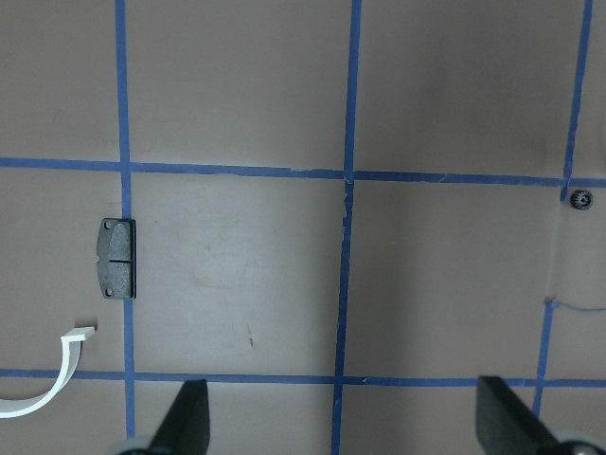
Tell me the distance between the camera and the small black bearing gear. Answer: 48.6 centimetres
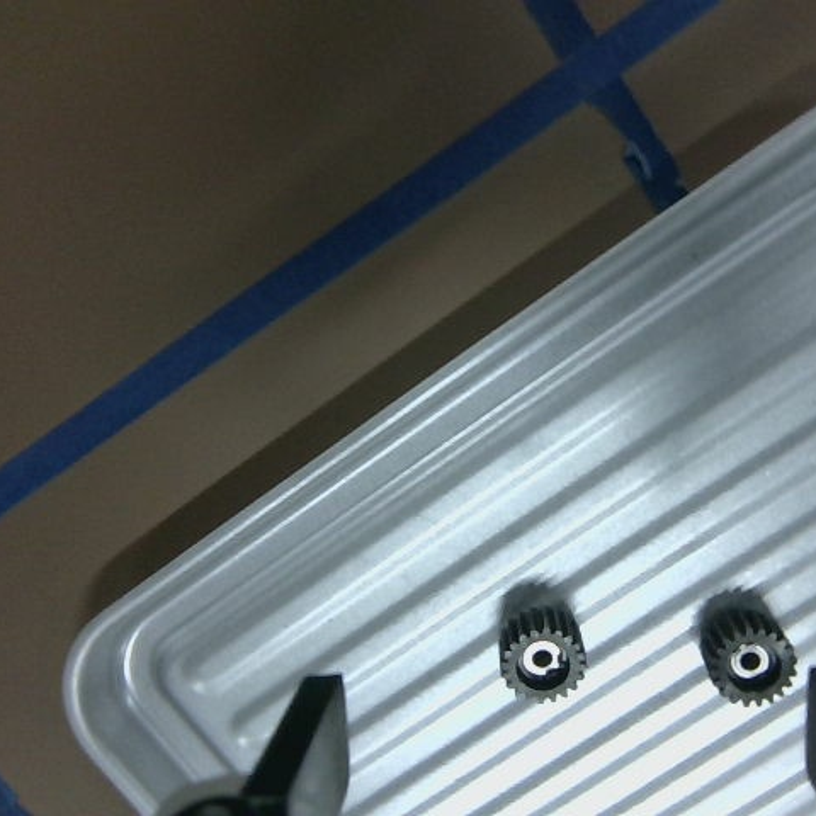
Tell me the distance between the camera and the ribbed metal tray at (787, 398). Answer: 19.3 centimetres
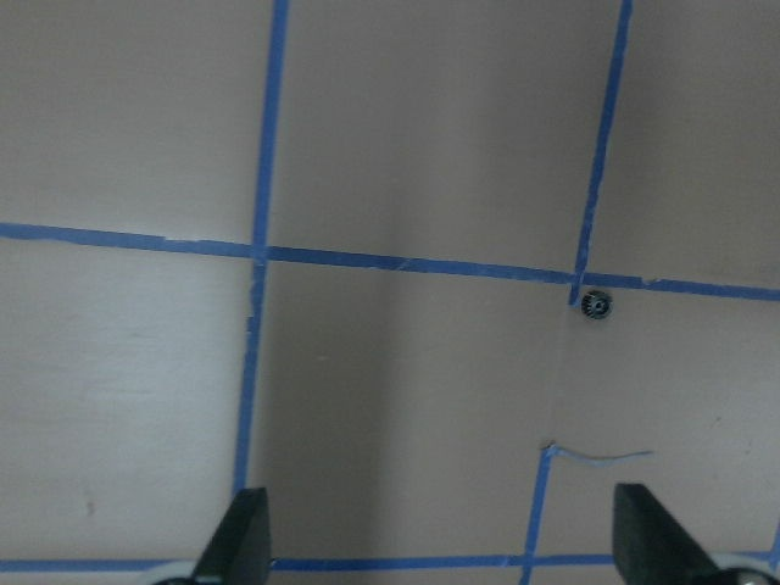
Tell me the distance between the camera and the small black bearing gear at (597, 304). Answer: 44.2 centimetres
